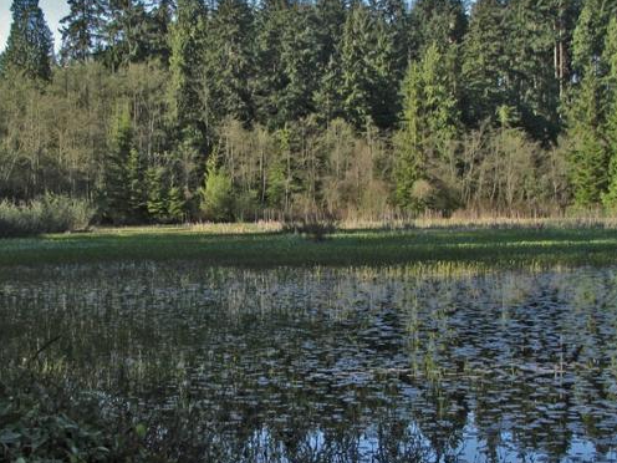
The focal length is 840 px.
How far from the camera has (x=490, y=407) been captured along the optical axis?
882cm

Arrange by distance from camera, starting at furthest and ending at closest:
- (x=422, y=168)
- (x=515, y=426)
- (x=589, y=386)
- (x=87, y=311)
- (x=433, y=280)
(x=422, y=168), (x=433, y=280), (x=87, y=311), (x=589, y=386), (x=515, y=426)

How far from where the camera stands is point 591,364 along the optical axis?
1112 centimetres

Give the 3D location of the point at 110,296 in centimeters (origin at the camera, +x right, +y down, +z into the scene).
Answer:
(-427, 140, 1794)

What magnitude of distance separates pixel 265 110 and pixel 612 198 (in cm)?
3067

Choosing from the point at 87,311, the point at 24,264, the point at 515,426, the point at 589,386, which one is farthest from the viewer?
the point at 24,264

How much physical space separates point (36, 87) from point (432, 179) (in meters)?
36.5

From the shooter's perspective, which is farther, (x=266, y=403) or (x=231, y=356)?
(x=231, y=356)

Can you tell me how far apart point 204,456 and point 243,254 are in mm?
24321

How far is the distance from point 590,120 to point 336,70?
73.2 ft

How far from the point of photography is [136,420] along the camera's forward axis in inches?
282

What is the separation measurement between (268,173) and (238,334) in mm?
55825

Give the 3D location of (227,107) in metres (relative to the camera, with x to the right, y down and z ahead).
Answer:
(-7.16, -10.80, 74.37)

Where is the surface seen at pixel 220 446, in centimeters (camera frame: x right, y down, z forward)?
(-70, 170, 659)

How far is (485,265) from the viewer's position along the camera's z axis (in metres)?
26.2

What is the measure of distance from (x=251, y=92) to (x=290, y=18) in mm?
9189

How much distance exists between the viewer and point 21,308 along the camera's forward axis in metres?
15.6

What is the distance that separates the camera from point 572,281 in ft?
70.7

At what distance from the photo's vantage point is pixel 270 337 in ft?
42.8

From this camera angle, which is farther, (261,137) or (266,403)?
(261,137)

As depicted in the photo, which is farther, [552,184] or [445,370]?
[552,184]

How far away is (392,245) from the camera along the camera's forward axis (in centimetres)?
3335

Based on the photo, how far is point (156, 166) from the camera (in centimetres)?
6814
